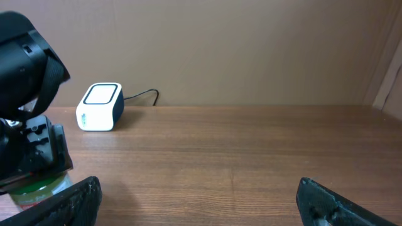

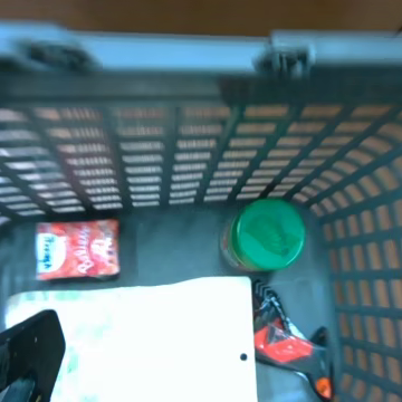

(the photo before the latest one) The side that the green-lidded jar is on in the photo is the left.
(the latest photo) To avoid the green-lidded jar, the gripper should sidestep left.
